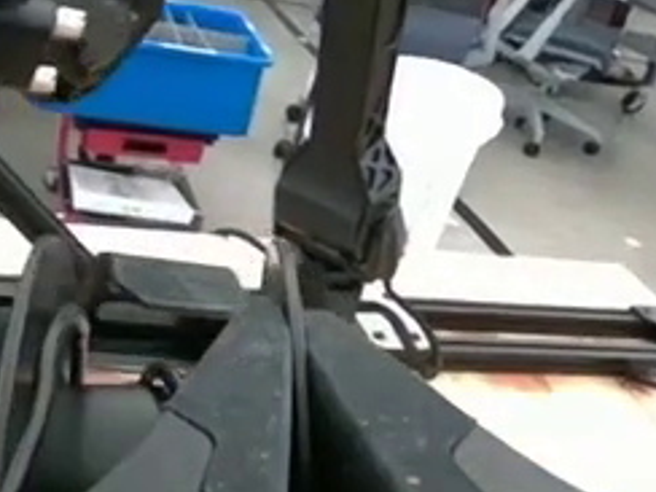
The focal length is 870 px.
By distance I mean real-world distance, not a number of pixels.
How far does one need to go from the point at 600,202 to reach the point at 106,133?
202.0cm

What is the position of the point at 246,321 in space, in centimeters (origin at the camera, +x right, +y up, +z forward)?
(-1.0, -0.8, 9.9)

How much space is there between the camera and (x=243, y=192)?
2.59 m

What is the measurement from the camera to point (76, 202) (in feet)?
6.84

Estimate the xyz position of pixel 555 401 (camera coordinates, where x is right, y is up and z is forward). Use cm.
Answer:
(16.9, -11.8, 70.1)

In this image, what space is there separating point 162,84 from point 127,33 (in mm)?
1764

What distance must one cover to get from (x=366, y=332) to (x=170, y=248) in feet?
0.60

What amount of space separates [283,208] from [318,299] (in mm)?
73

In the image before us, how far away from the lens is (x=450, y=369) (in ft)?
2.29

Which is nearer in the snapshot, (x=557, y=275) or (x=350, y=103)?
(x=350, y=103)

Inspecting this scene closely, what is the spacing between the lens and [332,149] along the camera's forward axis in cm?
56.8

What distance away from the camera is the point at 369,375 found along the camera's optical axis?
8.6 cm

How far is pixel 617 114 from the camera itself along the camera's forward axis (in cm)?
443.0

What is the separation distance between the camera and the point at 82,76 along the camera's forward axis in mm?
259

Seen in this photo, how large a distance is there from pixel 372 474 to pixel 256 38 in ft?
7.18

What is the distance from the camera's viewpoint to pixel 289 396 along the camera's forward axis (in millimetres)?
82

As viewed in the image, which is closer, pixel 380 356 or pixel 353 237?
pixel 380 356

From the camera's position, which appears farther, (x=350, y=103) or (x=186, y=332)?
(x=350, y=103)

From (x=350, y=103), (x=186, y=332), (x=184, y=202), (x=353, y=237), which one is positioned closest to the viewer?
(x=186, y=332)

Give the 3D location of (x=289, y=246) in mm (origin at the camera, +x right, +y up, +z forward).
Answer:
(-30, 1, 617)

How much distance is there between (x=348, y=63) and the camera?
1.728 feet

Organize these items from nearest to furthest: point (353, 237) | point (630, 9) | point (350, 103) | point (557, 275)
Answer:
point (350, 103) < point (353, 237) < point (557, 275) < point (630, 9)

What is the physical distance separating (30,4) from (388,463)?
11.3cm
